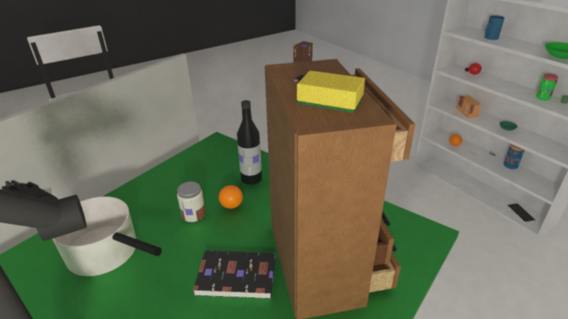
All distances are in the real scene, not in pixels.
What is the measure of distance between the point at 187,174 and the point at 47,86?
1.647m

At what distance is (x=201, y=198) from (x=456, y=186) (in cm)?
180.2

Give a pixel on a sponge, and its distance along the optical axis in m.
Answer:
[330, 91], 0.720 m

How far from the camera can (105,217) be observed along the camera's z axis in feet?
3.945

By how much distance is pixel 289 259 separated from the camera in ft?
3.001

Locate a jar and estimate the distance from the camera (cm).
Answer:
(191,201), 118.6 cm

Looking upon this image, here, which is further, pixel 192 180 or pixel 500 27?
pixel 500 27

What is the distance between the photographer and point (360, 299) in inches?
37.53

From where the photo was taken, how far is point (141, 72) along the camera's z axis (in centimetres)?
147.1

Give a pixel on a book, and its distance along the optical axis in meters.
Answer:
(235, 275), 1.036 meters

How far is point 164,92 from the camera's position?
1.587 meters

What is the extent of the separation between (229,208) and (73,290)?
0.481 meters

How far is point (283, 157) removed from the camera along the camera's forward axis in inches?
32.31

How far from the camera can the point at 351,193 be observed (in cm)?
75.7

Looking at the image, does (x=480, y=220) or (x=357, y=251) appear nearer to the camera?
(x=357, y=251)

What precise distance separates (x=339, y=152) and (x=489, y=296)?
152.5 centimetres

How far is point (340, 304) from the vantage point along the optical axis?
3.112ft

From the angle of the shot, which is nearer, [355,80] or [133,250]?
[355,80]

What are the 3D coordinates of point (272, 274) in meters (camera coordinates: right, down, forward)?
(-0.030, 0.301, 1.036)

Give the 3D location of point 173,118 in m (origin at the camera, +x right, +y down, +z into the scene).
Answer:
(-0.467, -0.174, 1.670)

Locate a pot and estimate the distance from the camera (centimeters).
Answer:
(98, 228), 121.2 centimeters
